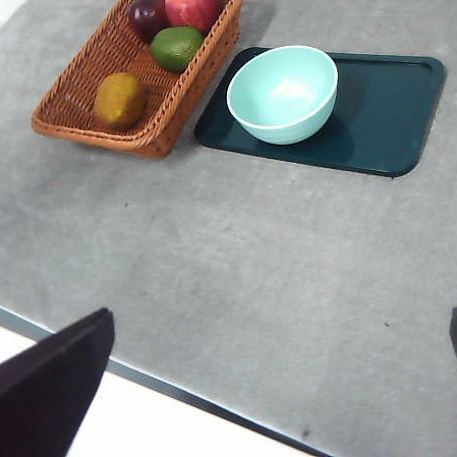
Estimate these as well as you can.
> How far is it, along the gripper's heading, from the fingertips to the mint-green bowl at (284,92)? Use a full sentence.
The gripper's remaining advance to be level with the mint-green bowl at (284,92) is 441 mm.
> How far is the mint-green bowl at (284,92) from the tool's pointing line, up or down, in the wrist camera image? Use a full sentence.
To line the gripper up with the mint-green bowl at (284,92) in its own frame, it must move 9 mm up.
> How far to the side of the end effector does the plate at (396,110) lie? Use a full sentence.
I need to move sideways to line up with the plate at (396,110), and the move is 124 mm to the right.
